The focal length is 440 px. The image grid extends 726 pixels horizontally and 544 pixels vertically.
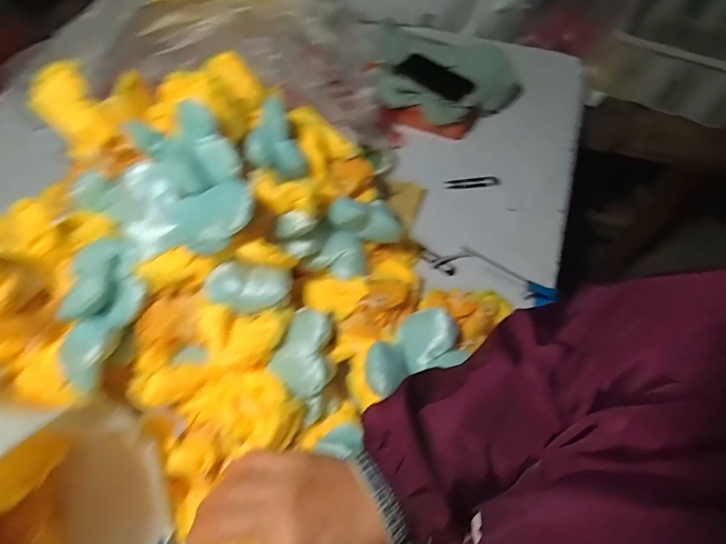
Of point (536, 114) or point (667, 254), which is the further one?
point (667, 254)

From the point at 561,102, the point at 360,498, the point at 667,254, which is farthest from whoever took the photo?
the point at 667,254

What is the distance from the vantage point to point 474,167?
839 millimetres

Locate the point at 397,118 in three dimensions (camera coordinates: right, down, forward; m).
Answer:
(0.074, -0.310, 0.896)

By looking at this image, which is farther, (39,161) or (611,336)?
(39,161)

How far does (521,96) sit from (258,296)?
0.681 m

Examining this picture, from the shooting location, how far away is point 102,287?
1.832ft

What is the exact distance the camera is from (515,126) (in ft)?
2.910

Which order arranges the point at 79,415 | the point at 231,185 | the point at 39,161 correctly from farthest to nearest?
the point at 39,161 → the point at 231,185 → the point at 79,415

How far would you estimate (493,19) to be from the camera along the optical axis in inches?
42.29

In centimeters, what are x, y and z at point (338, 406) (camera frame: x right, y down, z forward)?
(-3.2, 18.8, 61.9)

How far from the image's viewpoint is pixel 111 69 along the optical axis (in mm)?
836

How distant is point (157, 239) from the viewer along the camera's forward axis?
56.9 cm

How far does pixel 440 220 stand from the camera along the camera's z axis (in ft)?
2.720

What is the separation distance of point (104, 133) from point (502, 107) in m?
0.701

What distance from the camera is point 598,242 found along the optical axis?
1478mm

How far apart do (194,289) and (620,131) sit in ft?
3.251

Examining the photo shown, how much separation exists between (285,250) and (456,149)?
0.448 m

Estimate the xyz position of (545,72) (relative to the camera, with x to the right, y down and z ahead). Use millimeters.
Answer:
(391, -426, 914)

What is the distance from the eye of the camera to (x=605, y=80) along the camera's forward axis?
1.012 meters

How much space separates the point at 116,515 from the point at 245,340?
0.321 meters

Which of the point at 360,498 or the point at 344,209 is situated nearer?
the point at 360,498

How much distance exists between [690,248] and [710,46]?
0.622 metres
